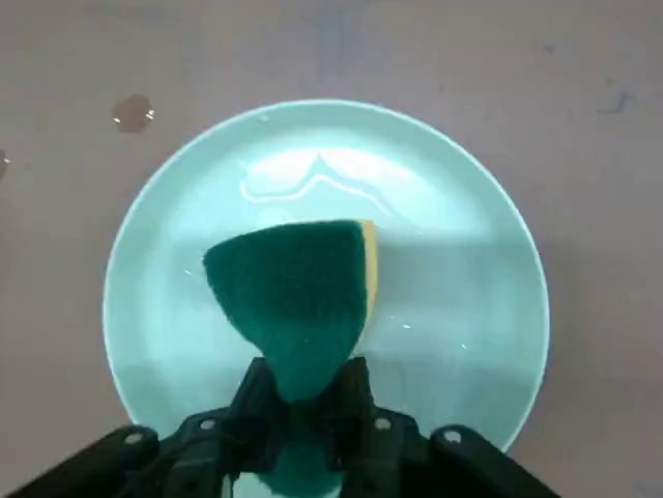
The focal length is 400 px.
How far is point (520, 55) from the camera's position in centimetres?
16.6

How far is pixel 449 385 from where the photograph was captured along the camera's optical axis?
175 mm

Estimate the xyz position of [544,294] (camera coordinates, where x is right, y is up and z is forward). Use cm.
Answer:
(8.4, -1.6, 16.0)

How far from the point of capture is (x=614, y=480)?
0.183 meters

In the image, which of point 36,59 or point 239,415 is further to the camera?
point 36,59

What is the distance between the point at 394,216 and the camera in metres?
0.173

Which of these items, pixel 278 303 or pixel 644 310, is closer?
pixel 278 303

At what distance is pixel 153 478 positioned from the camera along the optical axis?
8.9 centimetres

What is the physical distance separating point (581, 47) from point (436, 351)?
0.462ft

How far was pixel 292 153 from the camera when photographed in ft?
0.562

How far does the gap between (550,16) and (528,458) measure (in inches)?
7.64

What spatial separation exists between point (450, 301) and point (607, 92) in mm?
109

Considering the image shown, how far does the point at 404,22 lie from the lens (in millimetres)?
168

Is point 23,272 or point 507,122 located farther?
point 23,272

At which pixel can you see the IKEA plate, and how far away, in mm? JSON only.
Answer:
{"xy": [445, 323], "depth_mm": 175}

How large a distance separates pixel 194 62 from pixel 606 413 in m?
0.243

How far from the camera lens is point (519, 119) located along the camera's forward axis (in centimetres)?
16.9

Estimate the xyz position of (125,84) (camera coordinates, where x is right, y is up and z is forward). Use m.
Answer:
(-0.094, 0.076, 0.178)
